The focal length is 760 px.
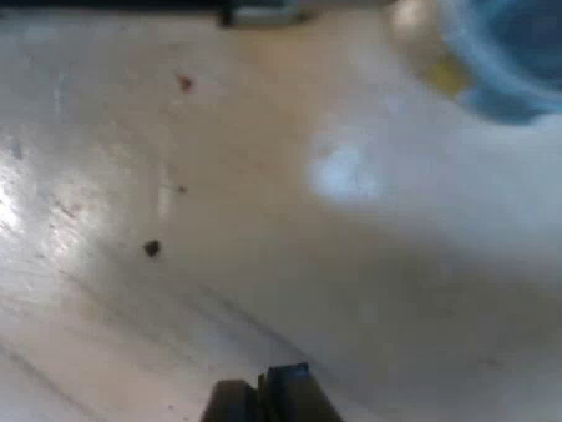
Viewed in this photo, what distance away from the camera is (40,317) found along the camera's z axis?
173 millimetres

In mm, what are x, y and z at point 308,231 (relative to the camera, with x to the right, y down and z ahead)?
(6, 5, 169)

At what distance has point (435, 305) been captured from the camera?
6.82 inches

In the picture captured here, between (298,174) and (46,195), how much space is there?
5.6 centimetres

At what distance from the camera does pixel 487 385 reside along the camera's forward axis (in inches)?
7.01

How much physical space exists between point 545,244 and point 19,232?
0.381 ft

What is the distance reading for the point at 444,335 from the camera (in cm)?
17.5

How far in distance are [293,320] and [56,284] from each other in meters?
0.06

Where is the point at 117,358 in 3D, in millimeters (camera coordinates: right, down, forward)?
(-38, 35, 176)

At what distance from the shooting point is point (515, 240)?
0.557 feet

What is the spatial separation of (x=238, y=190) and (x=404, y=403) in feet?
0.21

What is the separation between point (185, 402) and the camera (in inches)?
7.03

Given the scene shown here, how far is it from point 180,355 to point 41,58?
72mm

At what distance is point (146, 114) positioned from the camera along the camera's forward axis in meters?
0.16

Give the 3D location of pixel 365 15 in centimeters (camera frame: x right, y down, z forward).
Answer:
(1.7, -3.9, 15.7)

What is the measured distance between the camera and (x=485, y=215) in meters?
0.17

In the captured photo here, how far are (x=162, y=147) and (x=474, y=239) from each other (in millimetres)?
71

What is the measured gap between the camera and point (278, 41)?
158mm
